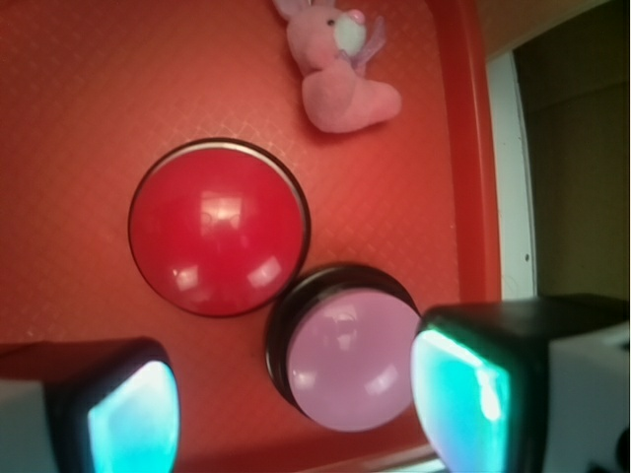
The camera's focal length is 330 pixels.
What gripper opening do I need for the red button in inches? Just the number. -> 3.1
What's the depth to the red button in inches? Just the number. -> 5.3
